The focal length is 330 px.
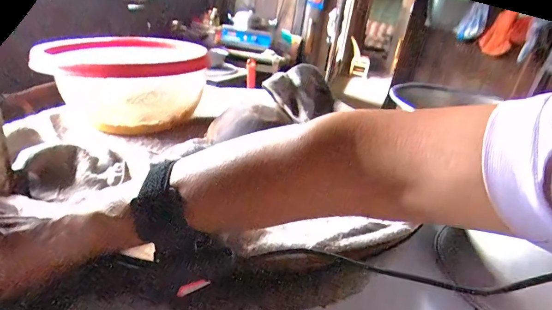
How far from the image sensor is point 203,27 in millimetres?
2508

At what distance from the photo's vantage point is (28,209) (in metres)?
0.274

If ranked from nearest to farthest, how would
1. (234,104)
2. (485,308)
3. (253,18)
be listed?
1. (485,308)
2. (234,104)
3. (253,18)

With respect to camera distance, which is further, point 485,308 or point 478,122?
point 485,308

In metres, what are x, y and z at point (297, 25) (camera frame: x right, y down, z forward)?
(0.156, -0.964, 2.480)

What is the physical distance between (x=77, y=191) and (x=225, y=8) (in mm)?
2404

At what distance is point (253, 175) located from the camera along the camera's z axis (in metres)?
0.228

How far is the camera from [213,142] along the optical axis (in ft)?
1.395

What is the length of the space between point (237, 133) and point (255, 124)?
25mm

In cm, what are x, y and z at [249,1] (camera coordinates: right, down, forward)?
(-19.7, -116.1, 252.1)

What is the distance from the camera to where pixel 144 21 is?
2.208 metres

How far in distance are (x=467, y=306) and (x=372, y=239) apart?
0.516 feet

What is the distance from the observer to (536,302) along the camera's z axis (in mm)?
346

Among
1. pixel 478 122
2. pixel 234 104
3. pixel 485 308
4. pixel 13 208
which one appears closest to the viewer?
pixel 478 122

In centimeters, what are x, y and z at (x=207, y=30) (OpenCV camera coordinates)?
(-51.5, -93.4, 251.1)

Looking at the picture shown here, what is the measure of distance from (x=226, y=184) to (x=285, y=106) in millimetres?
326

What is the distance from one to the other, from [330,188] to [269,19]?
2.576m

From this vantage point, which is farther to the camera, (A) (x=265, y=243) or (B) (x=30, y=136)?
(B) (x=30, y=136)

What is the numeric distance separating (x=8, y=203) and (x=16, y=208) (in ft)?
0.043

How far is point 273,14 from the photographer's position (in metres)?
2.512

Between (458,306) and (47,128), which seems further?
(47,128)

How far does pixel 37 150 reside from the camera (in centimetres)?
38.3

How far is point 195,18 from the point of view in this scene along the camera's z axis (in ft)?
8.123
